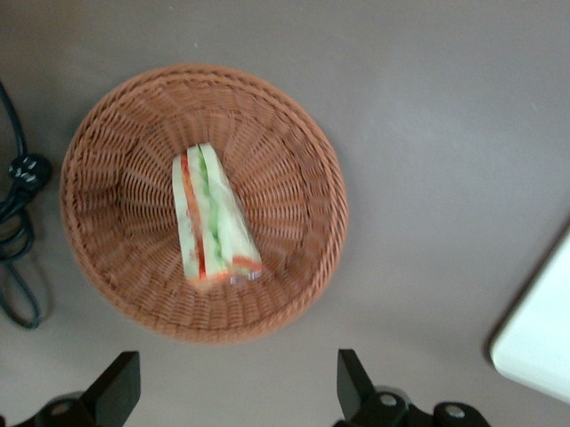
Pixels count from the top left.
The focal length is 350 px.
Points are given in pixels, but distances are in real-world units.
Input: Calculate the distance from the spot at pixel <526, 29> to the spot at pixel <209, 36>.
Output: 32.6 cm
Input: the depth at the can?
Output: not in this picture
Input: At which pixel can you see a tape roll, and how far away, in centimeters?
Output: not in the image
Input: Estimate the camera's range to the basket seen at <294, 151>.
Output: 37.2 cm
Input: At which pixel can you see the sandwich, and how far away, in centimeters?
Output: <213, 218>, 31.1 cm
